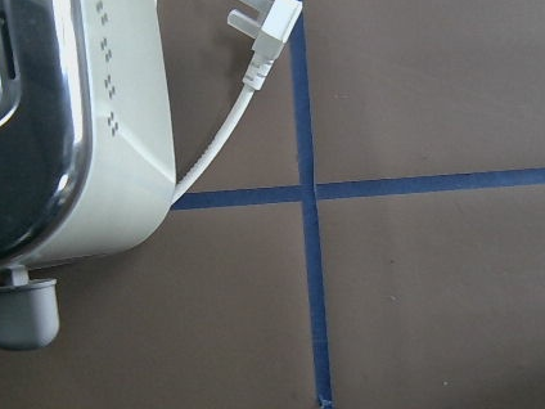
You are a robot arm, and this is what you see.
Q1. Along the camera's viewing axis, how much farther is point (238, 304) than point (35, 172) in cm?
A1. With point (35, 172) set to zero depth, point (238, 304) sits at 17.2cm.

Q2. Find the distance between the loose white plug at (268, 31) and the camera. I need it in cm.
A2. The z-distance from the camera to the loose white plug at (268, 31) is 35.2cm.

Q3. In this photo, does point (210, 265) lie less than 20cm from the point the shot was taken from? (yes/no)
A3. no

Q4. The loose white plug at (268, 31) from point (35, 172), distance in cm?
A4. The real-world distance between the loose white plug at (268, 31) and point (35, 172) is approximately 19.6cm.

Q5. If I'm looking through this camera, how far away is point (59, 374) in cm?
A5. The depth of point (59, 374) is 37.0cm.

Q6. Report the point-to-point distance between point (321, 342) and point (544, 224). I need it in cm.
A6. The segment joining point (321, 342) and point (544, 224) has a length of 15.4cm.

